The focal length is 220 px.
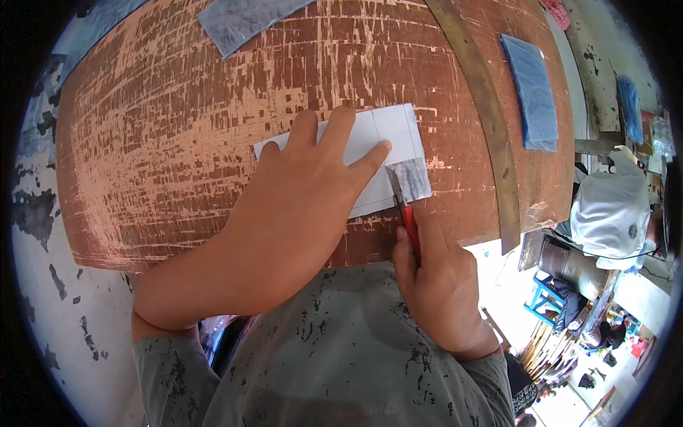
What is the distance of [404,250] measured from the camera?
20.7 centimetres

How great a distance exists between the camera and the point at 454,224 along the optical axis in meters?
0.259

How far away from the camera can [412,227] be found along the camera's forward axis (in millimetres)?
210

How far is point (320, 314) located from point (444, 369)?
17.5 cm

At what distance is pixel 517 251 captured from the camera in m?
1.350

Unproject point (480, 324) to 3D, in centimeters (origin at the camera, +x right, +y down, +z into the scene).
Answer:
(14.8, 12.5, 18.6)

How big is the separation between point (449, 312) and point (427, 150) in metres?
0.171

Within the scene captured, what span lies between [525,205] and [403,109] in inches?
9.99

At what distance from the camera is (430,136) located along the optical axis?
22.5 cm

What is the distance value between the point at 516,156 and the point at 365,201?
0.237m

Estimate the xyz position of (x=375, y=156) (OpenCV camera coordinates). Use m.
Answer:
(0.025, -0.050, 0.193)

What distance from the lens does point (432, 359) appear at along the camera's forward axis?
7.96 inches

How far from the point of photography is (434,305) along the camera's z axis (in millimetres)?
166

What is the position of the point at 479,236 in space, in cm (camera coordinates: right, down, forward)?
(18.8, 3.6, 26.9)

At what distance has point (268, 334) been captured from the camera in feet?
0.784

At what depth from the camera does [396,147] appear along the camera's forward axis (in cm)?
22.1
